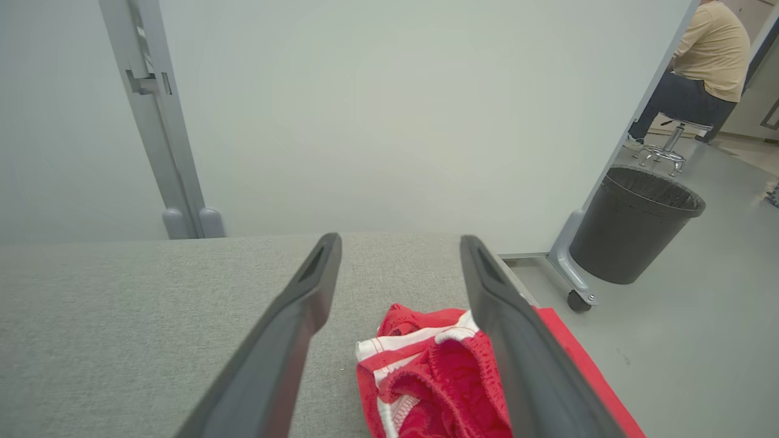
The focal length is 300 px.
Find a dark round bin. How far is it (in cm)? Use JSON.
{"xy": [645, 205], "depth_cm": 81.4}
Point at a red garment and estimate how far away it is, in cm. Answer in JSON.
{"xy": [428, 379], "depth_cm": 18.5}
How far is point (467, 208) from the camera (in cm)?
77.4
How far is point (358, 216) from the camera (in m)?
0.711
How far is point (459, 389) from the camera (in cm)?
18.9
